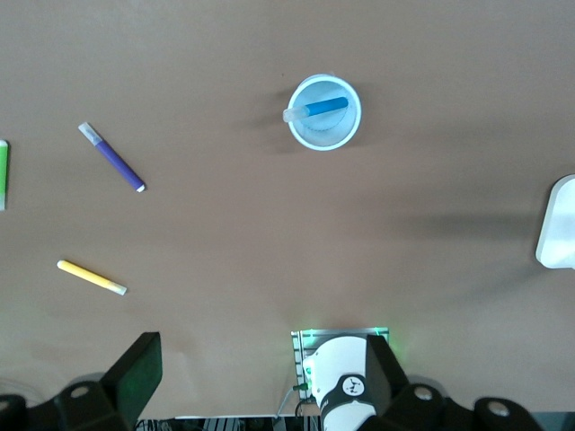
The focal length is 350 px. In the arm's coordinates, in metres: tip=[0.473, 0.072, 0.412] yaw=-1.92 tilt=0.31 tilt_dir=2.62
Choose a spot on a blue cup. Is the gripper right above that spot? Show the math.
Blue cup: pixel (334, 138)
Spot straight below the gripper: (293, 146)
Offset right in the picture ≈ 0.058 m
Offset up in the picture ≈ 0.024 m
Picture right, in the arm's axes = (cos(yaw), sin(yaw)) = (cos(-1.92), sin(-1.92)) = (-0.342, -0.940)
Picture up, in the arm's axes = (-sin(yaw), cos(yaw)) = (0.940, -0.342)
Move = offset right × picture right + offset up × picture up = 0.058 × (-0.342, -0.940) + 0.024 × (0.940, -0.342) = (0.003, -0.063) m
Goal = tip + move = (0.473, 0.072) + (0.003, -0.063) = (0.476, 0.009) m
Distance to move = √(0.003² + (-0.063)²) = 0.063 m
Lined up (within 0.02 m)? 0.063 ≥ 0.02, so no
